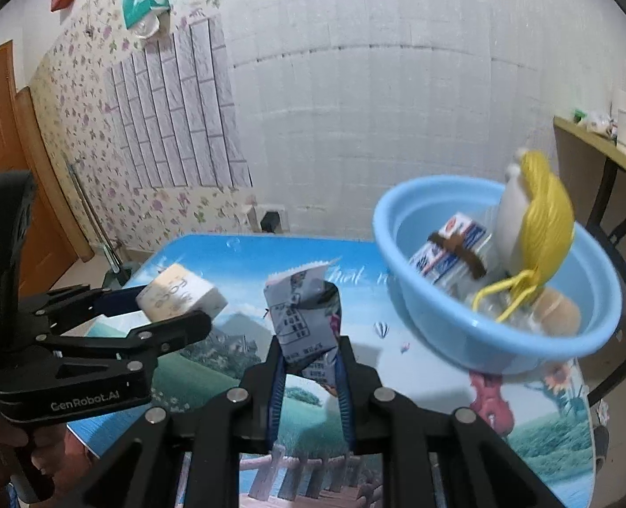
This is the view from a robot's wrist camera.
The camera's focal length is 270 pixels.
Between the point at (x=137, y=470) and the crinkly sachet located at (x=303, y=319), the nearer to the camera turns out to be the point at (x=137, y=470).
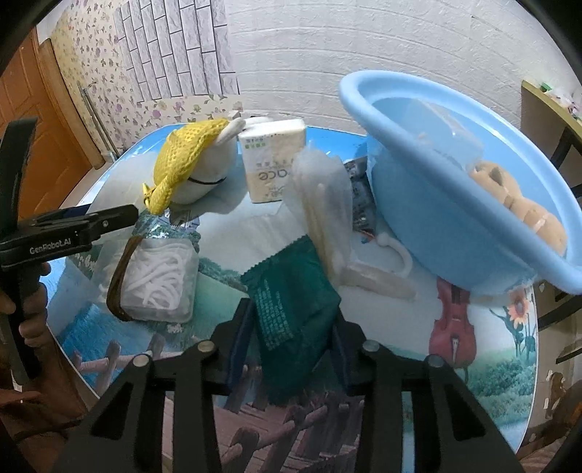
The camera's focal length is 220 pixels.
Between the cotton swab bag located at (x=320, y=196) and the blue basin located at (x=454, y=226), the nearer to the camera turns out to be the blue basin.
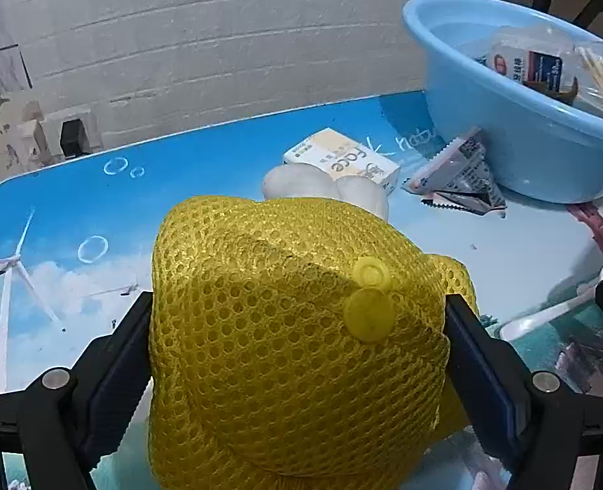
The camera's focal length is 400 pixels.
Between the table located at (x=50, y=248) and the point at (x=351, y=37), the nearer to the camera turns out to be the table located at (x=50, y=248).
